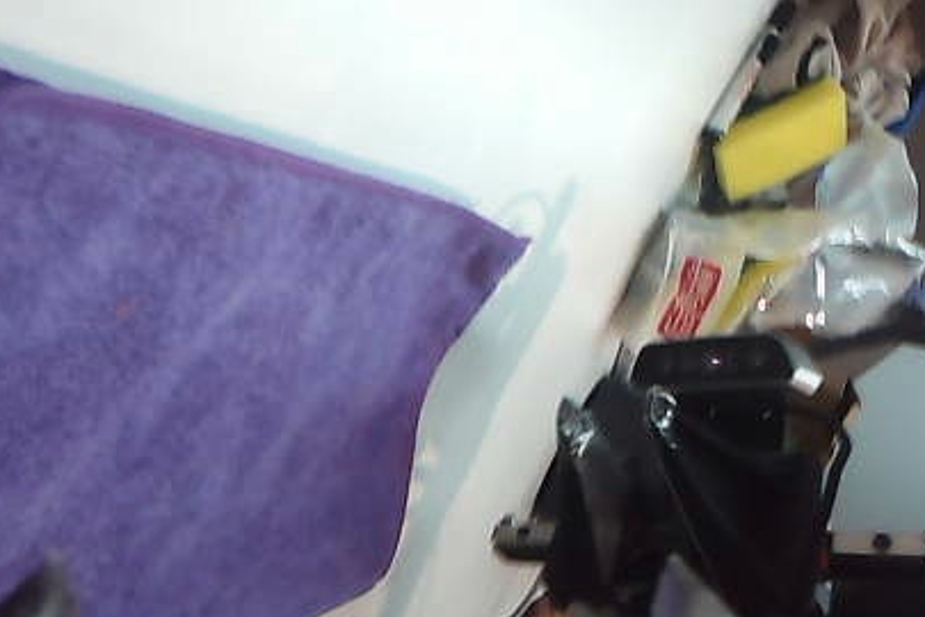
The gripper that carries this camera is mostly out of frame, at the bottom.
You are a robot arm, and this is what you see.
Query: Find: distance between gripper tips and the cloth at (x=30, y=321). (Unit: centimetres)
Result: 9.9 cm
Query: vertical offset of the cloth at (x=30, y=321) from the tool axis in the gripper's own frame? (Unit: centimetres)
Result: down: 2.3 cm
